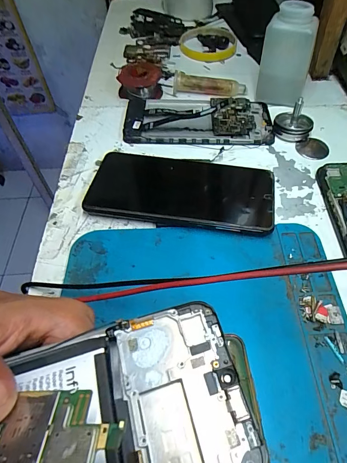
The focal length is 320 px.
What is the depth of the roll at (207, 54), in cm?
46.8
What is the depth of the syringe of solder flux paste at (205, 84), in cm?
38.5
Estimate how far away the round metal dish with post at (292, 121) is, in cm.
33.2
